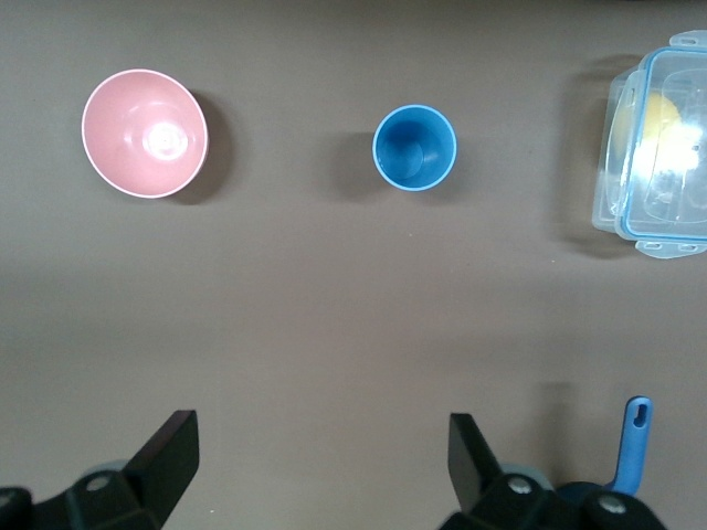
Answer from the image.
lens-to-pixel (19, 447) distance: 572 mm.
pixel (253, 159) depth estimate: 518 mm.
camera-to-pixel (556, 343) distance: 567 mm.
pixel (217, 273) z-depth: 540 mm.
straight-line distance pixel (466, 469) to pixel (556, 343): 502 mm.
pixel (533, 56) camera depth: 507 mm.
estimated depth of pixel (466, 469): 125 mm.
